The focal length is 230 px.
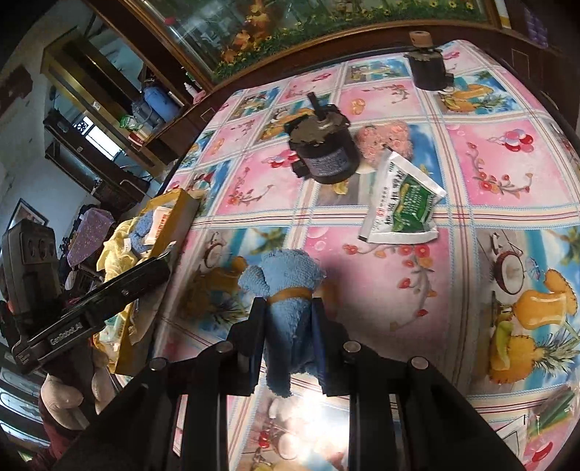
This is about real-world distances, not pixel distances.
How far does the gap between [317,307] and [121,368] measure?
284 millimetres

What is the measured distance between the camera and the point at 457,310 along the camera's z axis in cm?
11.5

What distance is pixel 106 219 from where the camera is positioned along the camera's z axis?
268.0 centimetres

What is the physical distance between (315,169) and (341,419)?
21.5cm

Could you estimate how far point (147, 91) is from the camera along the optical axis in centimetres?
119.6

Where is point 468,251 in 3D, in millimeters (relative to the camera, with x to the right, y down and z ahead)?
(134, 10, 130)

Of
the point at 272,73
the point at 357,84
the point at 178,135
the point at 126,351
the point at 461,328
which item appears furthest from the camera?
the point at 178,135

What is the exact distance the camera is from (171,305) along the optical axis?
254 mm

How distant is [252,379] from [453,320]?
0.132m

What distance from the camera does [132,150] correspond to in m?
1.784

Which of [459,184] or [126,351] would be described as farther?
[126,351]

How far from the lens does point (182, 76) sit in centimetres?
119.2

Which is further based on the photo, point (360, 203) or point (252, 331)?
point (360, 203)

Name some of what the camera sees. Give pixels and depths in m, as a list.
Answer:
- blue towel roll (287, 290): 0.113 m

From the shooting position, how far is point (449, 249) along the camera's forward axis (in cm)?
13.9

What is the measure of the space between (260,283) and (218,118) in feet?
1.821

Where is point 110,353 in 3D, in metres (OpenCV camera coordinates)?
(-0.275, 0.176, 0.227)

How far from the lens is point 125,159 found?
10.701 feet
